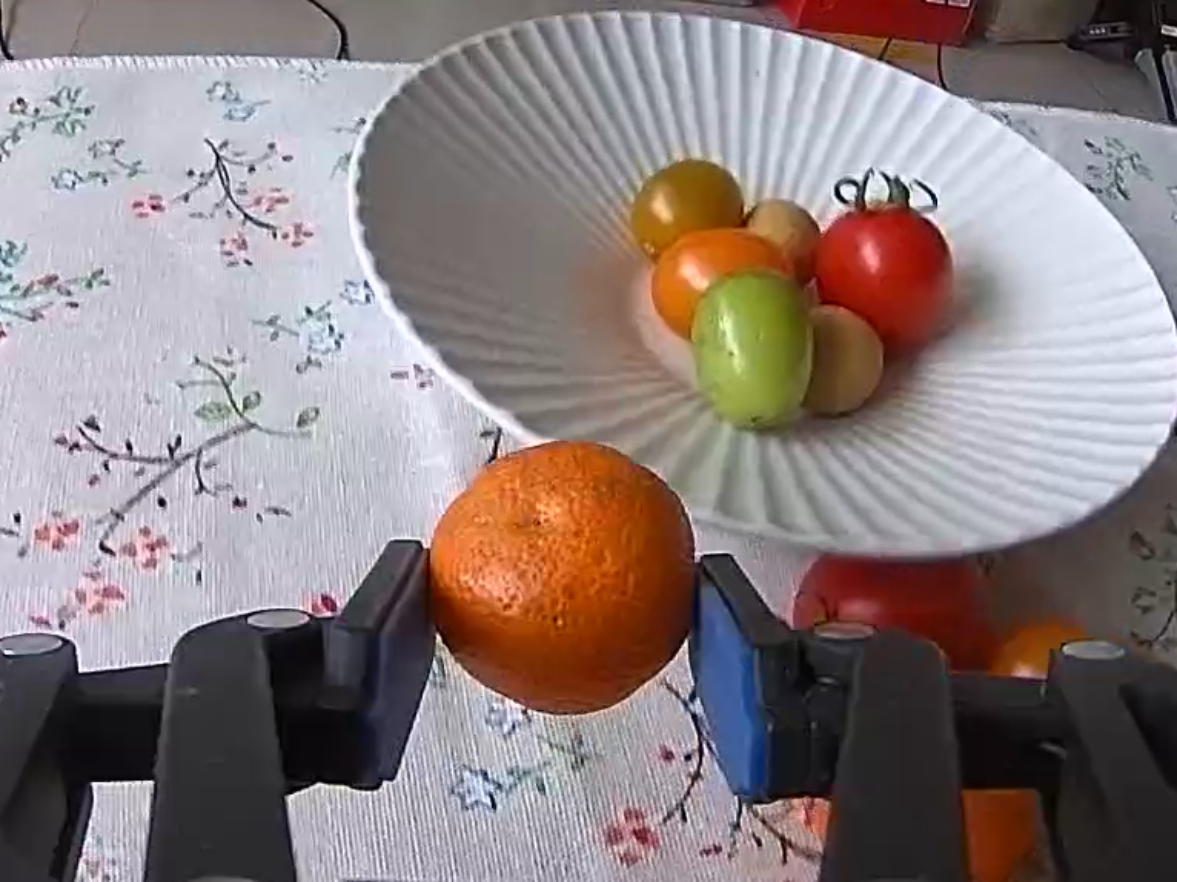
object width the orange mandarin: 0.03 m
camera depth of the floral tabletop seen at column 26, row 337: 0.26 m
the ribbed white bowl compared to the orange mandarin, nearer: the orange mandarin
